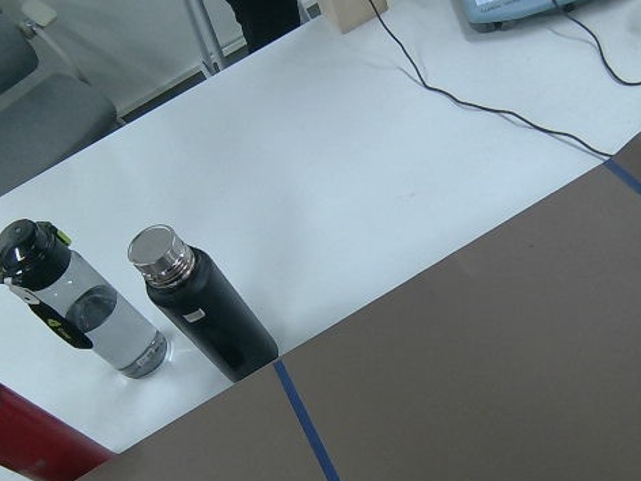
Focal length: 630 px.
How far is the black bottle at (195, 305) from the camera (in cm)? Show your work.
Real span ≈ 6.6 cm
Edges: (175, 325), (225, 279)
Span in the image = √((225 - 175)² + (325 - 279)²) = 68 px
Distance from the camera = focal length × real span / span in the image = 630 × 6.6 / 68 = 61.1 cm
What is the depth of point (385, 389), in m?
0.59
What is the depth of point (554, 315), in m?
0.58
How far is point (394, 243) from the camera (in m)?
0.81
